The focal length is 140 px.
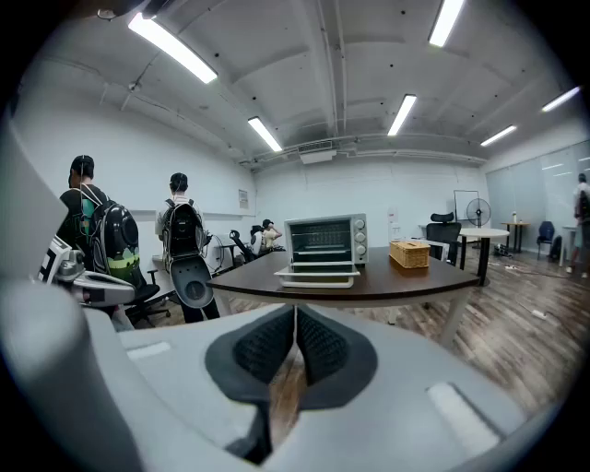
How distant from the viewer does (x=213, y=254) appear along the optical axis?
2917mm

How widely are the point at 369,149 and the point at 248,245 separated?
13.200 feet

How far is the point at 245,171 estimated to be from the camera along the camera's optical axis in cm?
408.0

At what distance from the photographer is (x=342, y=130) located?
10.140 feet

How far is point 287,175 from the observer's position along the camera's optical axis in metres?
4.344

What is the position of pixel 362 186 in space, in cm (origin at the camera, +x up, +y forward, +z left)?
(143.7, 370.9, -193.4)

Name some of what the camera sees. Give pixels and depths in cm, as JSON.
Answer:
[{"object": "oven", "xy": [324, 242], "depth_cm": 85.2}]

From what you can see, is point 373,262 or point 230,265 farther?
point 230,265

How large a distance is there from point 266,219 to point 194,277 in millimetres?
1972

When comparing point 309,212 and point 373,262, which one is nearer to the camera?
point 373,262

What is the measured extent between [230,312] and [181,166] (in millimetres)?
2935

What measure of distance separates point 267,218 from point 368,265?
13.892 feet

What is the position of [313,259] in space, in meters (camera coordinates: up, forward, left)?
(-0.128, 0.744, -0.095)

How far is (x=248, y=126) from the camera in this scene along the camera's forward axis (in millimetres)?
2600

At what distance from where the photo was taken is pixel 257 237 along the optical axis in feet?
8.455

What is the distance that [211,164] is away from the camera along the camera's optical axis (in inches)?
110.74

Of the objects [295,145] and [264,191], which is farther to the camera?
[264,191]

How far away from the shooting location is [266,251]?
264.7 cm
